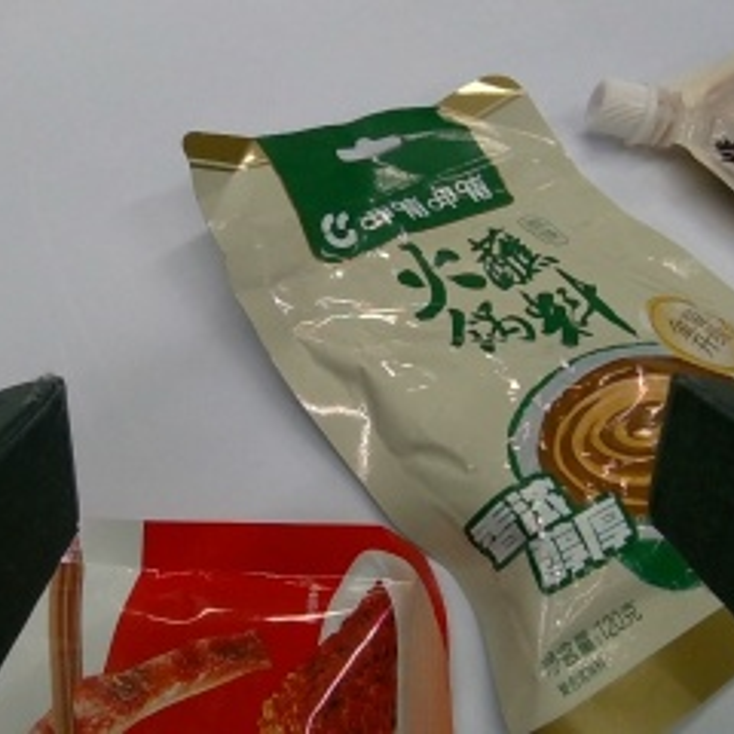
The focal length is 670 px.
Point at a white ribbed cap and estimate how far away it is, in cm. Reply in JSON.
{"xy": [625, 99], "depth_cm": 22.2}
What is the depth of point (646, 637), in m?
0.126
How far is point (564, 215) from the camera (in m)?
0.206
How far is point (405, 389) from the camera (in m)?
0.159
